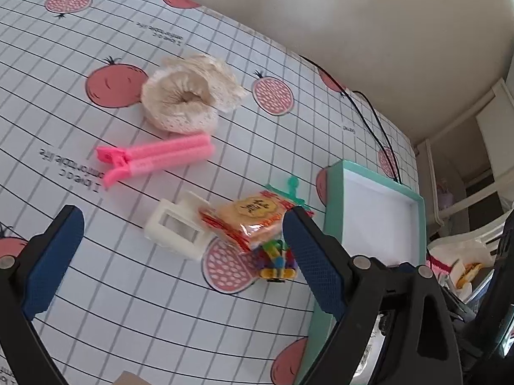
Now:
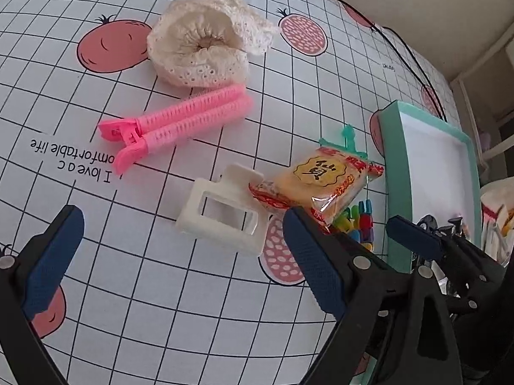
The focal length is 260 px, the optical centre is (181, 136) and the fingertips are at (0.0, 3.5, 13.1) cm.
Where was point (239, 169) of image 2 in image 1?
[193, 197]
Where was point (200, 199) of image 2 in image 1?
[161, 215]
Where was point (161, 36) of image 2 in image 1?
[153, 86]
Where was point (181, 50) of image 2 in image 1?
[167, 100]
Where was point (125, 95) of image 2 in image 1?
[119, 128]
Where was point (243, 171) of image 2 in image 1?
[195, 199]
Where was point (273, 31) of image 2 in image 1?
[242, 94]
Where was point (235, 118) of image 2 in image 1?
[199, 159]
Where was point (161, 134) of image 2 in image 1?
[141, 163]
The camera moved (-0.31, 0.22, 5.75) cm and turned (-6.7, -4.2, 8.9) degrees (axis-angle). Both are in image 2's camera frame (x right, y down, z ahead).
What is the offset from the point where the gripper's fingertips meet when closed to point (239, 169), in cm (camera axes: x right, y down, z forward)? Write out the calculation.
Same point in image 1: (193, 197)
Lens distortion: small
Without the rotation = (193, 197) rotated by (6.7, 4.2, -8.9) degrees = (219, 162)
Shift in x = 219 - 239 = -20 px
Pixels from centre = 219 - 181 = 38 px
Depth = (focal length × move right - pixels from centre × move ahead) / shift = (260 × (-0.31) - 38 × 5.75) / (-20) = (-80.6 - 218.5) / (-20) = -299.1 / (-20) = 15.0 cm
Right of the camera = (x - centre x) × depth / focal length = (239 - 181) × 15.0 / 260 = 3.3 cm
Down from the camera = (y - centre y) × depth / focal length = (169 - 136) × 15.0 / 260 = 1.9 cm
From the fingertips = (right, down, depth) - fingertips = (3.3, 1.9, 15.0) - (0.0, 3.5, 13.1) = (3.3, -1.6, 1.9) cm
Would the fingertips close on that exact spot? no
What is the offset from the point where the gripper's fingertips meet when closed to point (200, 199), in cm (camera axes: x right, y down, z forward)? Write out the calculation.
Same point in image 1: (161, 215)
Lens distortion: too large to triangulate
Depth by eye ≈ 13.7 cm
Right of the camera = (x - centre x) × depth / focal length = (200 - 181) × 13.7 / 260 = 1.0 cm
Down from the camera = (y - centre y) × depth / focal length = (199 - 136) × 13.7 / 260 = 3.3 cm
From the fingertips = (right, down, depth) - fingertips = (1.0, 3.3, 13.7) - (0.0, 3.5, 13.1) = (1.0, -0.2, 0.6) cm
Would the fingertips close on that exact spot? maybe
